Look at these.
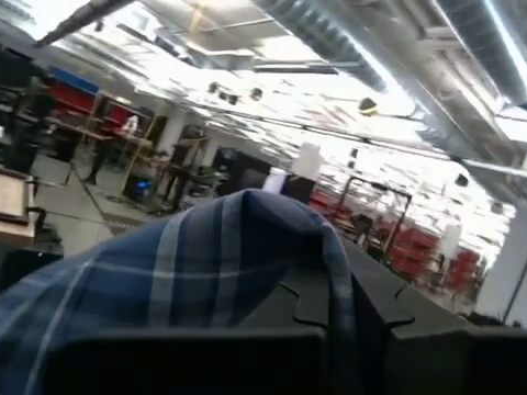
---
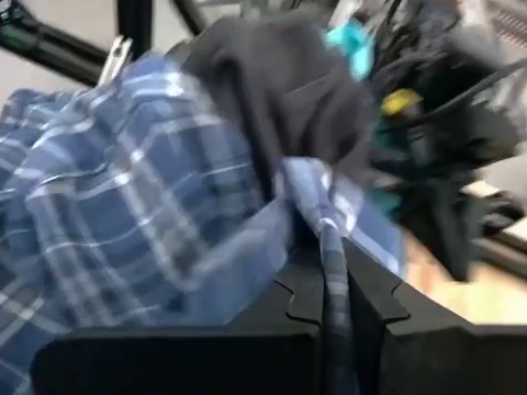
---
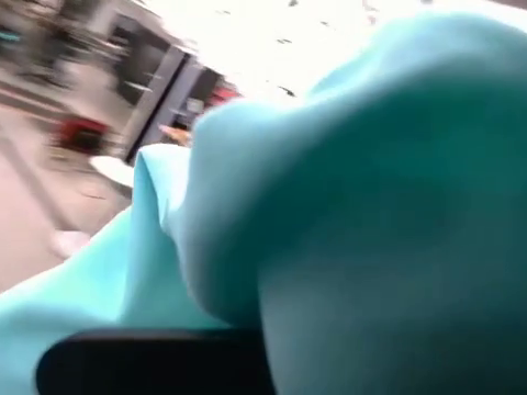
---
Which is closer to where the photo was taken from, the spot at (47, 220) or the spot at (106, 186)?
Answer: Of the spot at (106, 186) and the spot at (47, 220), the one nearer the lens is the spot at (47, 220).
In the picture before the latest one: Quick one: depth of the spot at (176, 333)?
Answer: The spot at (176, 333) lies at roughly 36 millimeters from the camera.
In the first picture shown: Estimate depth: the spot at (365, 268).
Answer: From where the picture was taken, the spot at (365, 268) is about 79 millimeters away.
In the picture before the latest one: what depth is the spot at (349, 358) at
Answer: The spot at (349, 358) sits 71 millimeters from the camera.
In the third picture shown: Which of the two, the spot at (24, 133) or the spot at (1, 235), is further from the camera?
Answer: Comparing how far the spot at (24, 133) and the spot at (1, 235) are from the camera, the farther is the spot at (24, 133).
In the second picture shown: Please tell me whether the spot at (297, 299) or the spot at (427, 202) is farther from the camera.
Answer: Ranking the spot at (297, 299) and the spot at (427, 202) by depth, the farther comes out as the spot at (427, 202).
